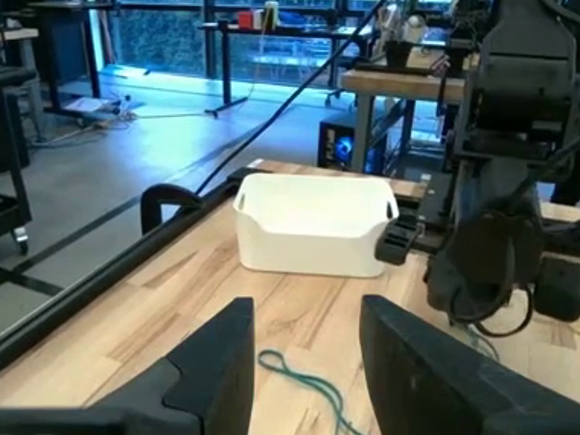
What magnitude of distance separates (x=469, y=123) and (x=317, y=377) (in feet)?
0.82

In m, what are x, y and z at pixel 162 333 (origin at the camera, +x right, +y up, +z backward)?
(-0.130, -0.118, -0.491)

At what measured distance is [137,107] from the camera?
4757 mm

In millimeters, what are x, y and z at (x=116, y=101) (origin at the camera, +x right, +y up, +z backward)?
(-1624, 1085, -4553)

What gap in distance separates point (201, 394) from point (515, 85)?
0.36 meters

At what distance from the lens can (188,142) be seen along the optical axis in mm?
3901

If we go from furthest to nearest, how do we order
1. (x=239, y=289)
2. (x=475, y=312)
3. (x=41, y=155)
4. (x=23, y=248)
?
(x=41, y=155) > (x=23, y=248) > (x=239, y=289) > (x=475, y=312)

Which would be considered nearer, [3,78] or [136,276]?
[136,276]

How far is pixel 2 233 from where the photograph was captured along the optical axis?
6.996 feet

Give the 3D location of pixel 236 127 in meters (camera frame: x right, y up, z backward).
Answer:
(-0.470, 0.785, -4.303)

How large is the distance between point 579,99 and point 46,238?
246.3 cm

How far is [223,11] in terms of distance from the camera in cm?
475.8

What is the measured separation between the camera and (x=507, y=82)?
356 mm

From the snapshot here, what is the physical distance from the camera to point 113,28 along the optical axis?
16.872 feet

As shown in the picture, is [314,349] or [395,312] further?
[314,349]

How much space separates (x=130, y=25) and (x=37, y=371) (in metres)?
5.33

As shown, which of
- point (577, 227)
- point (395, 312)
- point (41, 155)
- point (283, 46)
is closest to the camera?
point (395, 312)

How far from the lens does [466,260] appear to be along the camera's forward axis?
35.2 centimetres

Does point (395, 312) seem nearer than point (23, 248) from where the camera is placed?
Yes

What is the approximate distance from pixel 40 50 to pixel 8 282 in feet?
9.16

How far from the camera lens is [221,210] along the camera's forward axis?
76.7 centimetres

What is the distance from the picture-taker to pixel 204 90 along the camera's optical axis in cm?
514.4

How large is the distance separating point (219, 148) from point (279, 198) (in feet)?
10.40
